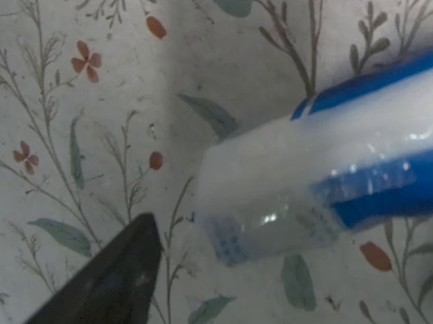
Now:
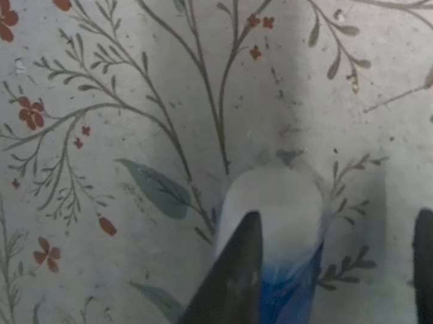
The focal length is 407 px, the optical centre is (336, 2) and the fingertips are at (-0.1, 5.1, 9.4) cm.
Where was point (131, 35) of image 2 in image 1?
out of view
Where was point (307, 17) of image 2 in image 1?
out of view
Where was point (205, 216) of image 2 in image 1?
[273, 13]
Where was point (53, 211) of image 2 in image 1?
[94, 10]
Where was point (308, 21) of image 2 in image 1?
out of view
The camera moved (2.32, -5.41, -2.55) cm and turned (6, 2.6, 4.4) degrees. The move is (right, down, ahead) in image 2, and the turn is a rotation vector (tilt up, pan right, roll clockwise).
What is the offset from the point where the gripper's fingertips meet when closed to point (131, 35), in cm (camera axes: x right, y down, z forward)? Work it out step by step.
In image 1: out of view, so can't triangulate
Depth by eye ≈ 13.9 cm
Right of the camera = (x - centre x) × depth / focal length = (131 - 336) × 13.9 / 407 = -7.0 cm
Down from the camera = (y - centre y) × depth / focal length = (35 - 2) × 13.9 / 407 = 1.1 cm
Offset = (right, down, depth) - fingertips = (-7.0, 1.1, 13.9) - (-0.1, 5.1, 9.4) = (-6.9, -4.0, 4.5) cm
Is that point where the fingertips would close? no
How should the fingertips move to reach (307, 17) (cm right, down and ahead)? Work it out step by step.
In image 1: out of view, so can't triangulate
Depth by eye ≈ 12.4 cm
Right of the camera = (x - centre x) × depth / focal length = (307 - 336) × 12.4 / 407 = -0.9 cm
Down from the camera = (y - centre y) × depth / focal length = (17 - 2) × 12.4 / 407 = 0.5 cm
Offset = (right, down, depth) - fingertips = (-0.9, 0.5, 12.4) - (-0.1, 5.1, 9.4) = (-0.8, -4.6, 3.0) cm
Is that point where the fingertips would close? no
